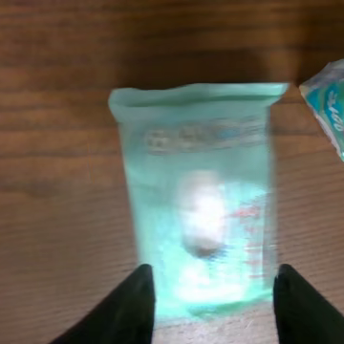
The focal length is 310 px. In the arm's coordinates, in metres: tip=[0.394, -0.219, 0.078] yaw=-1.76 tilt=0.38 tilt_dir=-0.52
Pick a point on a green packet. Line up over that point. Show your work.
Green packet: pixel (197, 210)
Going straight down, the gripper lands at: (190, 219)
Offset right in the picture: about 0.003 m
Offset up in the picture: about 0.005 m
Picture right, in the arm's axes = (cos(yaw), sin(yaw)) = (cos(-1.76), sin(-1.76)) = (-0.188, -0.982)
Picture up, in the arm's axes = (-sin(yaw), cos(yaw)) = (0.982, -0.188)
Move = offset right * picture right + offset up * picture up = 0.003 * (-0.188, -0.982) + 0.005 * (0.982, -0.188) = (0.004, -0.004) m
Target = tip + move = (0.394, -0.219) + (0.004, -0.004) = (0.398, -0.223) m
Distance to move = sqrt(0.004^2 + (-0.004)^2) = 0.006 m
Lined up before the move (within 0.02 m)? 0.006 < 0.02, so yes
